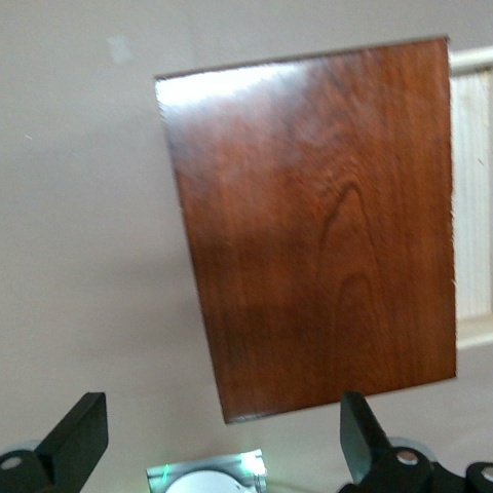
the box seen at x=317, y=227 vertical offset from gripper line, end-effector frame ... Up by 6.6 cm.
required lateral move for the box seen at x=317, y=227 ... Right.
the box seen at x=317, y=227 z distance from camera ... 37.4 cm.
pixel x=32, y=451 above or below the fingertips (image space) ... Below.
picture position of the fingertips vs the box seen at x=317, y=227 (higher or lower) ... Lower.
